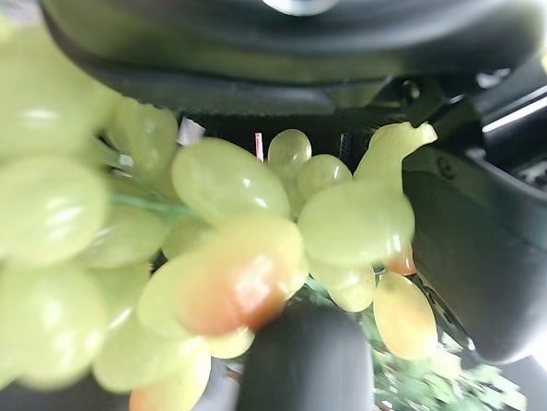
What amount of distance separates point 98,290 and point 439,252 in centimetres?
8.6

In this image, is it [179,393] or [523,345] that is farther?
[179,393]

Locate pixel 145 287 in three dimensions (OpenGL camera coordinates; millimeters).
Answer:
(-34, -22, -76)

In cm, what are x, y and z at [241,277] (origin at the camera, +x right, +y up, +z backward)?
(-0.7, -1.6, -6.2)

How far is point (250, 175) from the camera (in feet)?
0.236

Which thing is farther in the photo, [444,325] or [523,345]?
[444,325]

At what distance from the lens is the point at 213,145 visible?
73 mm

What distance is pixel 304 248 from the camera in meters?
0.074

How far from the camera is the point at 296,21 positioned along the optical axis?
44 millimetres

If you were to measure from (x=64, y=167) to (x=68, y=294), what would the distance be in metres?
0.029

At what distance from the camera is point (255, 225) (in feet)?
0.230

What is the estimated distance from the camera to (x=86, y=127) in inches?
2.63

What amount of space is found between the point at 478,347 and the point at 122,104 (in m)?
0.107

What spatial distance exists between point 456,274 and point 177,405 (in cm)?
8.5

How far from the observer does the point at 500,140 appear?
5.2 cm

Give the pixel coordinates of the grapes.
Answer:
[217, 254]

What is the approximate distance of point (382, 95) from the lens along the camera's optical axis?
0.199ft
